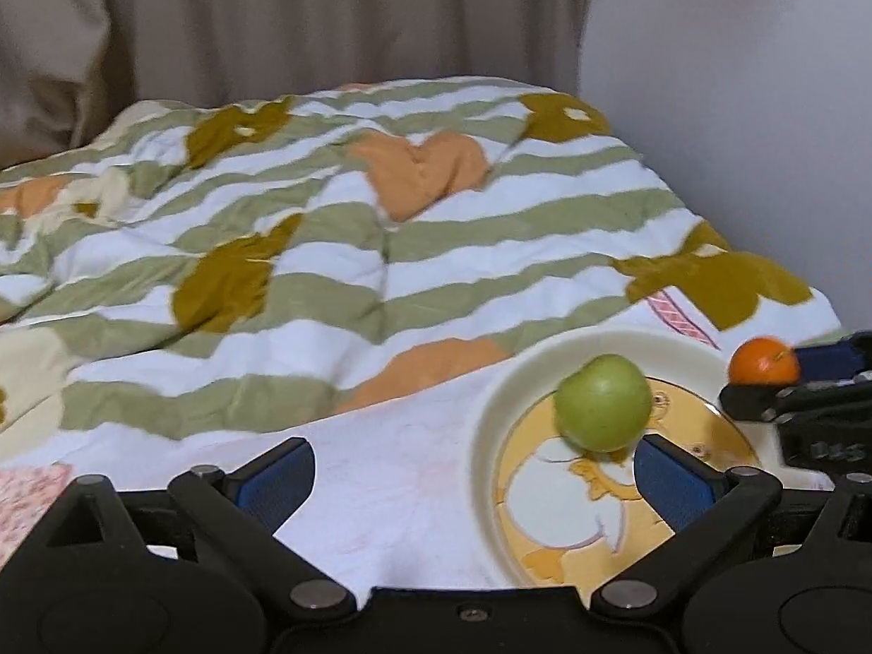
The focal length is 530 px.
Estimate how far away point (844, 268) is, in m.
0.681
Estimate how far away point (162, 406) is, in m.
0.515
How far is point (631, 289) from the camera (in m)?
0.573
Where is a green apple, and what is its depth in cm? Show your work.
Position in the image: (601, 405)
Opposite edges: (563, 436), (645, 378)
Size in pixels = √((645 - 563)² + (436 - 378)²) = 100 px
Physical size ≈ 5.3 cm
Depth = focal length × physical size / size in pixels = 530 × 5.3 / 100 = 28.1 cm
